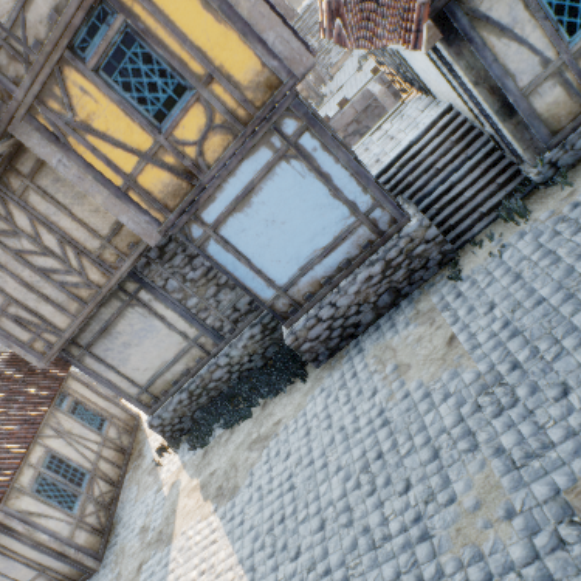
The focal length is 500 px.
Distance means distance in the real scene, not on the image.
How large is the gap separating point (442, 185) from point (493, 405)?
4.73m

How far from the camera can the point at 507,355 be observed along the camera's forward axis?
6.91 metres

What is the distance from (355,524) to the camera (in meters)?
6.69

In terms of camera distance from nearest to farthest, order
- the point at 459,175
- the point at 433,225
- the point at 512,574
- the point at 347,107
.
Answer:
the point at 512,574 → the point at 433,225 → the point at 459,175 → the point at 347,107

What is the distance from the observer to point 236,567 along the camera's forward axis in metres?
7.77

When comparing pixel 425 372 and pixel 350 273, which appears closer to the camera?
pixel 425 372

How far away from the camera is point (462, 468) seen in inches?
243

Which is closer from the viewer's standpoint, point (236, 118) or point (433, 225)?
point (236, 118)

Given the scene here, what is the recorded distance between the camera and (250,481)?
915 centimetres

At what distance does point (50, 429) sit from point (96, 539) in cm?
336

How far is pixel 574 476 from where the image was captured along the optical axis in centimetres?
522

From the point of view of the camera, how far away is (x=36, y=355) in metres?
10.8

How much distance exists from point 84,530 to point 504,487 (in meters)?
10.5

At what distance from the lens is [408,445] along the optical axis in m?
7.02

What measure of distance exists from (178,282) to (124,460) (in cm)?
689

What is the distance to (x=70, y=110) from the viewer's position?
788cm

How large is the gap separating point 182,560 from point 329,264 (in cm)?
638

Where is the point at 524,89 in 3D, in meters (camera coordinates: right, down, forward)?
(3.39, -2.91, 8.20)

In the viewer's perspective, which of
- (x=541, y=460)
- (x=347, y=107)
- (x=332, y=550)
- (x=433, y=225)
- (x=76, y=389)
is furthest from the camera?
(x=347, y=107)

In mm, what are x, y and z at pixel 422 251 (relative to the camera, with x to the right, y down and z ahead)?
(2240, -619, 9138)

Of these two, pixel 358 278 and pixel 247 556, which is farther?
pixel 358 278

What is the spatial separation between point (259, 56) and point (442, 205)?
13.7 feet

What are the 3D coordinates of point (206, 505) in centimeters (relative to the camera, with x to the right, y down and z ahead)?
(-173, 445, 966)
